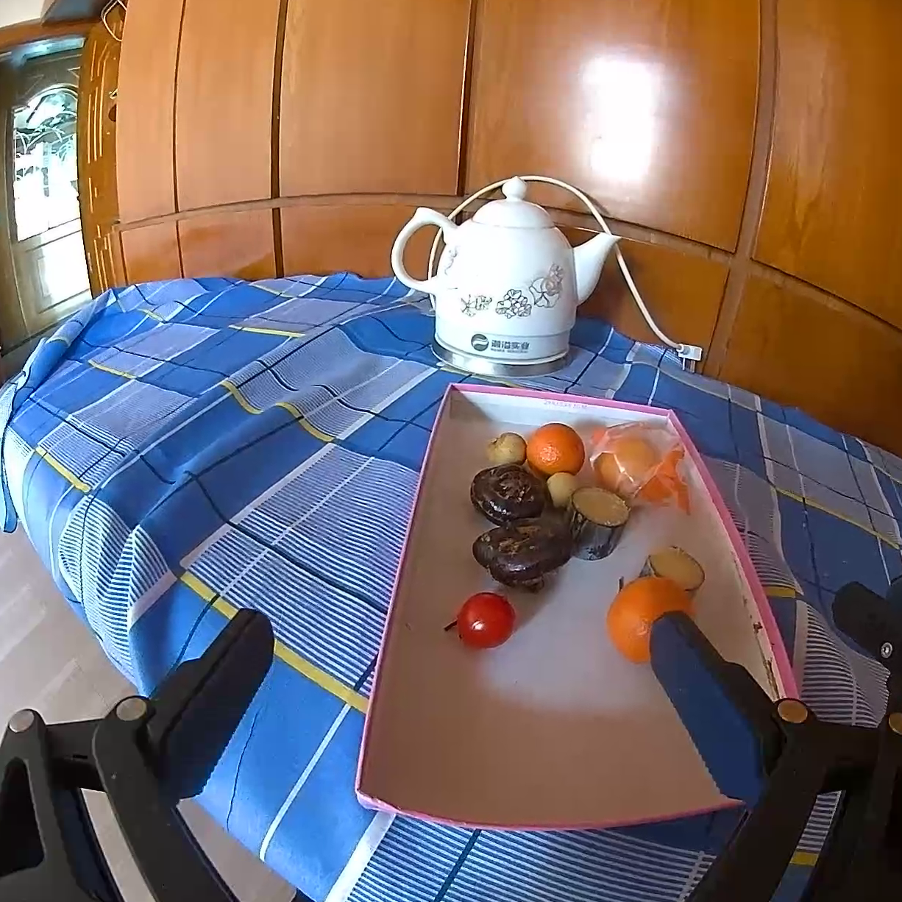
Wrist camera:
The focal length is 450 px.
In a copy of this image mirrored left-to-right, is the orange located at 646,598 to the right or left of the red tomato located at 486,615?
Left.
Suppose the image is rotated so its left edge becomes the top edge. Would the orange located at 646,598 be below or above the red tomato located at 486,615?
Below.
